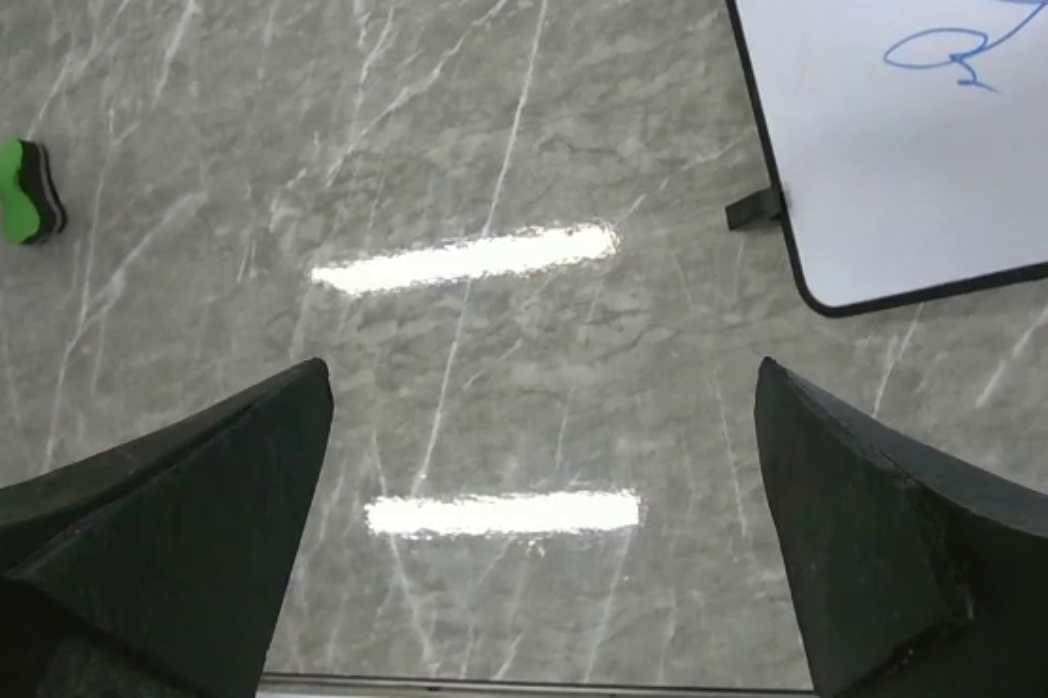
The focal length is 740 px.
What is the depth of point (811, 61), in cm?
33.8
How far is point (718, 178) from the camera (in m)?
0.396
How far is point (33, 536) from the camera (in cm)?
6.8
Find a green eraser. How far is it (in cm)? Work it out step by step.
Pixel: (17, 163)
Endpoints: (11, 139), (40, 242)
Size in the image = √((40 - 11)² + (242 - 139)²) = 107 px
Physical size ≈ 7.7 cm
Depth = focal length × physical size / size in the image = 740 × 7.7 / 107 = 53.3 cm
